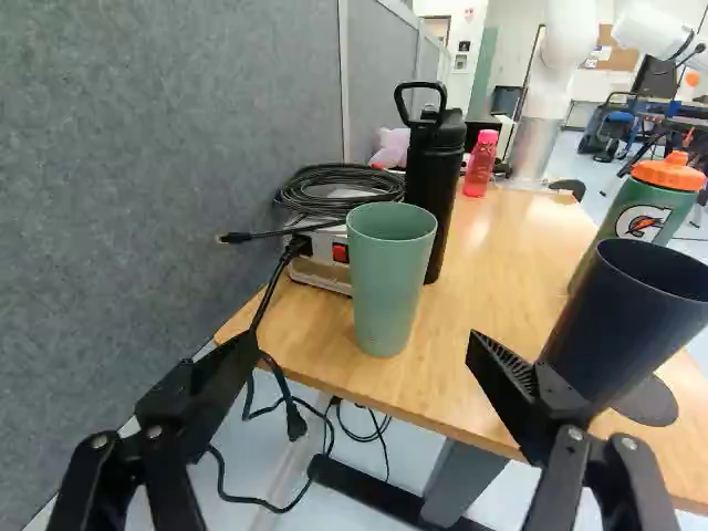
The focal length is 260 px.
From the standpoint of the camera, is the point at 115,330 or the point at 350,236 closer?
the point at 350,236

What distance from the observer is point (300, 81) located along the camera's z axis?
1.588ft

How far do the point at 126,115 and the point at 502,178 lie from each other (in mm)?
978

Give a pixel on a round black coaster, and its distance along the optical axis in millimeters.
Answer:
[649, 399], 281 millimeters

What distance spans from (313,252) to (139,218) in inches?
7.90

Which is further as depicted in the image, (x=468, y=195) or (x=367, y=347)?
(x=468, y=195)

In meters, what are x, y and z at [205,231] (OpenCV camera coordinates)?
(-0.216, -0.059, 0.360)

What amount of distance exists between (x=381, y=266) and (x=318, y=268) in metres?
0.19

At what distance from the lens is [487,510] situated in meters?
0.73

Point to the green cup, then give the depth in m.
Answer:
(387, 288), 0.255 m

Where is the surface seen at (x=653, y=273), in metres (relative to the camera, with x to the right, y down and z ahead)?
(0.255, -0.001, 0.229)

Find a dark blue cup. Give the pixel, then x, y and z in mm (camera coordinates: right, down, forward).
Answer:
[632, 322], at (196, 35, 191)

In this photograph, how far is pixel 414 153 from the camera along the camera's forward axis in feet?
1.10

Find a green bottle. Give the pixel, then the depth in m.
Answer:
(636, 215), 0.322 m

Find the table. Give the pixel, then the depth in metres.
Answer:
[509, 245], 0.560 metres

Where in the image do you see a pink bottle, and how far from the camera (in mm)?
(481, 165), 740 mm

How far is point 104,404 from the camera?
0.28m

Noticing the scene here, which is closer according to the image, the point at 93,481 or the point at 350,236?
the point at 93,481

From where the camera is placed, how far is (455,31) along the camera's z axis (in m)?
4.57

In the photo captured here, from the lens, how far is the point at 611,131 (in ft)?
13.42

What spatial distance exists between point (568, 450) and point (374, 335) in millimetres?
217

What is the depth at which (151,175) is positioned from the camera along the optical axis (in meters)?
0.28

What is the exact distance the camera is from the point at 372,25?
0.71 meters
